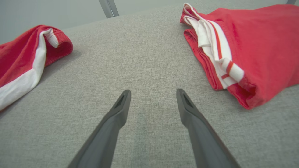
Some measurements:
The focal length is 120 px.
Work out which of the folded garment at [256, 42] and the spot at pixel [234, 82] is closer to the camera.
the spot at pixel [234, 82]
Work out which of the spot at pixel [40, 13] and the spot at pixel [124, 41] is closer to the camera.
the spot at pixel [124, 41]
Work out which of the spot at pixel [129, 70] and the spot at pixel [133, 94] is closer to the camera.
the spot at pixel [133, 94]
Work out which of the spot at pixel [226, 42] and the spot at pixel [127, 66] is closer to the camera.
the spot at pixel [226, 42]
Checking: how far is the spot at pixel [129, 70] from the folded garment at [256, 42]? A rough figure will do.
16 centimeters
